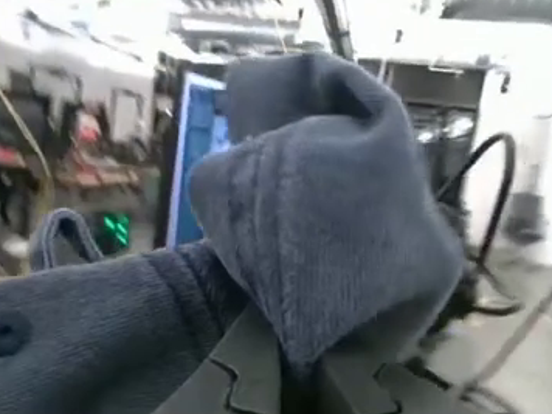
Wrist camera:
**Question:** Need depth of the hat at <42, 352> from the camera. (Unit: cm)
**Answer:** About 9.4 centimetres from the camera.

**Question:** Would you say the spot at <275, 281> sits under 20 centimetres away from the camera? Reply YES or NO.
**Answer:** YES

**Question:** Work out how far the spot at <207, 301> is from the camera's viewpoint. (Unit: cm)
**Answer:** Somewhere near 10.5 centimetres.

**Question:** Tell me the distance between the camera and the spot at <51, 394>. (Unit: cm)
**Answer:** Roughly 9.3 centimetres from the viewpoint.

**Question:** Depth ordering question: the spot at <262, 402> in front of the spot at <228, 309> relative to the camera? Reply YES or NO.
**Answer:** YES

